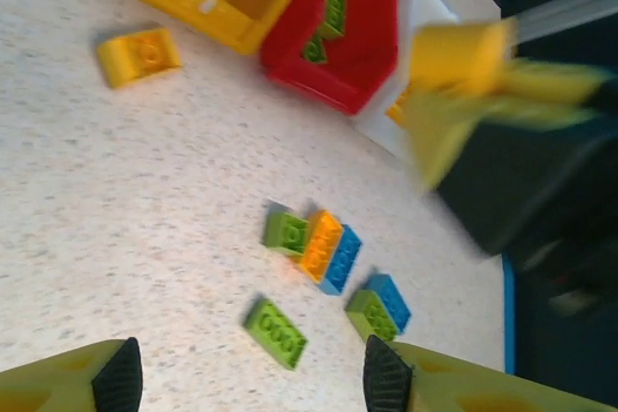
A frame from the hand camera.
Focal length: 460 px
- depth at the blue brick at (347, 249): 45.3 centimetres
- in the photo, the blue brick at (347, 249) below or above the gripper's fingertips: above
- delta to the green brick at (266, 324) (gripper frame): 1.1 centimetres right, 20.4 centimetres down and 23.1 centimetres forward
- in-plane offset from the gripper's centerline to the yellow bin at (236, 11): 1.6 centimetres left and 4.0 centimetres up
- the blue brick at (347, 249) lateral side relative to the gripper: right
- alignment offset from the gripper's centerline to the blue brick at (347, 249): 9.2 centimetres right and 18.1 centimetres down
